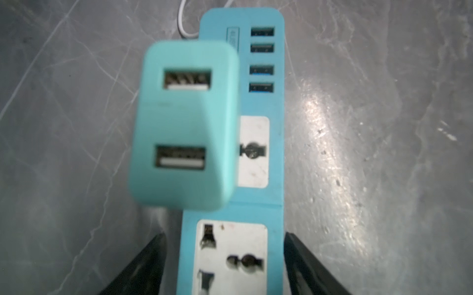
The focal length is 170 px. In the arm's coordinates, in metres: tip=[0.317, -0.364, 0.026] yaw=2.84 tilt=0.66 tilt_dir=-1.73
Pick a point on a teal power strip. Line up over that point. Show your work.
Teal power strip: pixel (230, 258)
Spot straight below the gripper: (228, 241)
Offset right in the image ≈ 0.003 m
Offset up in the image ≈ 0.001 m
Image right, in the arm's axes = (cos(yaw), sin(yaw)) = (cos(2.84), sin(2.84)) = (-0.955, 0.297)
Image up, in the arm's axes = (-sin(yaw), cos(yaw)) = (-0.297, -0.955)
Move = offset right × image right + offset up × image up = 0.003 × (-0.955, 0.297) + 0.001 × (-0.297, -0.955) = (-0.003, 0.000) m
New position = tip + move = (0.317, -0.364) + (-0.003, 0.000) = (0.314, -0.364) m
Distance to move = √((-0.003)² + 0.000²) = 0.003 m
Lined up before the move (within 0.02 m)? 0.003 < 0.02, so yes
